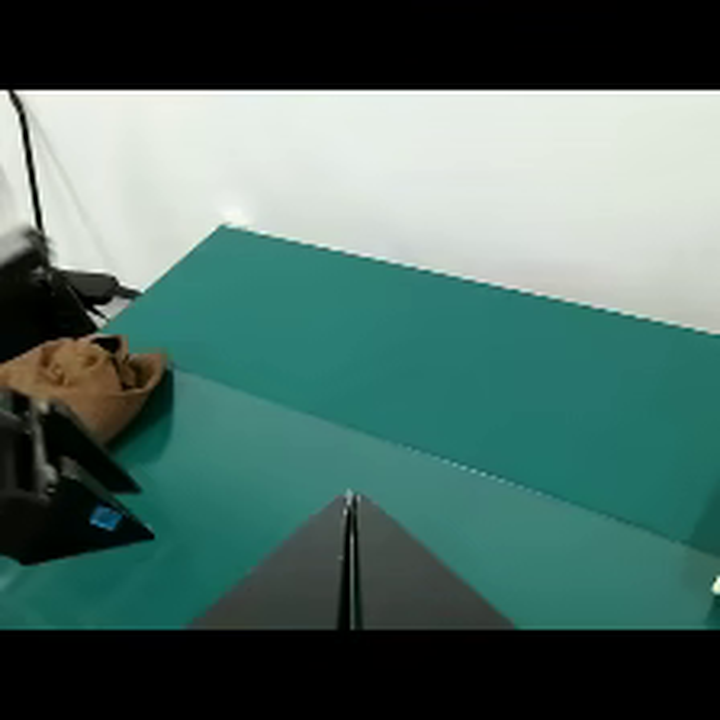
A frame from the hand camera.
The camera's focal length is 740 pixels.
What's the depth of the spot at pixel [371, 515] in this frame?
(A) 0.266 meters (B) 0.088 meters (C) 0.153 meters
C
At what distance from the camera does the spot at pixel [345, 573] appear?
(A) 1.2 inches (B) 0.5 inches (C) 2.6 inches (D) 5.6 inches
D
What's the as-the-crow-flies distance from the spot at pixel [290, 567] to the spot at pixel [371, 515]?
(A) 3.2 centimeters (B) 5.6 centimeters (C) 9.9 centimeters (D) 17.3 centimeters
A
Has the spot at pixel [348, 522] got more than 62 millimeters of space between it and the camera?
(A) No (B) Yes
B
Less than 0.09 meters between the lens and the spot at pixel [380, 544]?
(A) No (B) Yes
A
